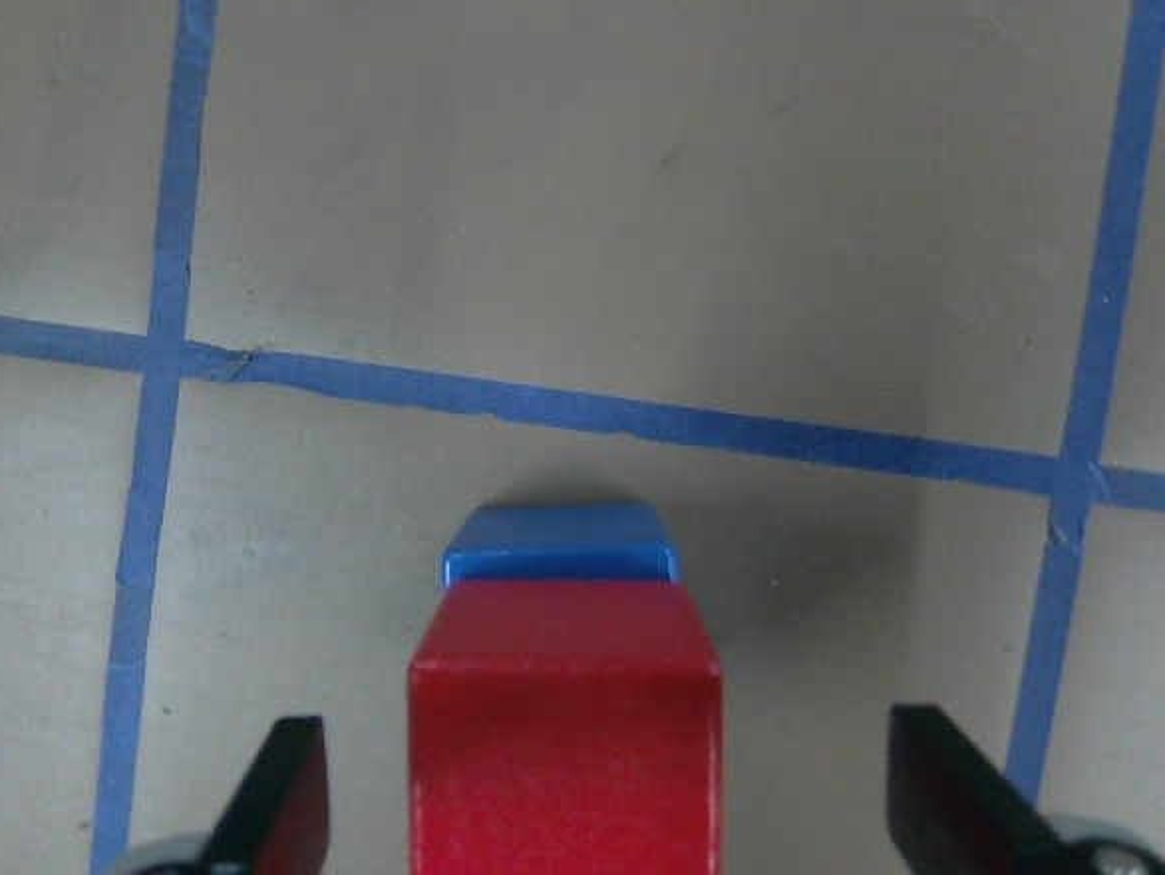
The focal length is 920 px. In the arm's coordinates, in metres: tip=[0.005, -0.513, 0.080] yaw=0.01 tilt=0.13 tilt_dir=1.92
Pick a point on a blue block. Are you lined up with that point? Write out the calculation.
Blue block: pixel (561, 539)
Where the gripper would land: (600, 730)
Error right in the image ≈ -0.007 m
Error up in the image ≈ 0.027 m
Image right, in the arm's axes = (cos(yaw), sin(yaw)) = (cos(0.01), sin(0.01)) = (1.000, 0.010)
Image up, in the arm's axes = (-sin(yaw), cos(yaw)) = (-0.010, 1.000)
Move = error right · image right + error up · image up = -0.007 · (1.000, 0.010) + 0.027 · (-0.010, 1.000) = (-0.007, 0.027) m
Goal = tip + move = (0.005, -0.513) + (-0.007, 0.027) = (-0.002, -0.486) m
Length of the move = √((-0.007)² + 0.027²) = 0.028 m
Lined up (within 0.02 m)? 0.028 ≥ 0.02, so no
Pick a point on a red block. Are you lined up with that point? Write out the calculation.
Red block: pixel (565, 748)
Where the gripper would land: (600, 730)
Error right in the image ≈ -0.006 m
Error up in the image ≈ 0.002 m
Image right, in the arm's axes = (cos(yaw), sin(yaw)) = (cos(0.01), sin(0.01)) = (1.000, 0.010)
Image up, in the arm's axes = (-sin(yaw), cos(yaw)) = (-0.010, 1.000)
Move = error right · image right + error up · image up = -0.006 · (1.000, 0.010) + 0.002 · (-0.010, 1.000) = (-0.006, 0.002) m
Goal = tip + move = (0.005, -0.513) + (-0.006, 0.002) = (-0.001, -0.511) m
Length of the move = √((-0.006)² + 0.002²) = 0.006 m
Lined up (within 0.02 m)? 0.006 < 0.02, so yes
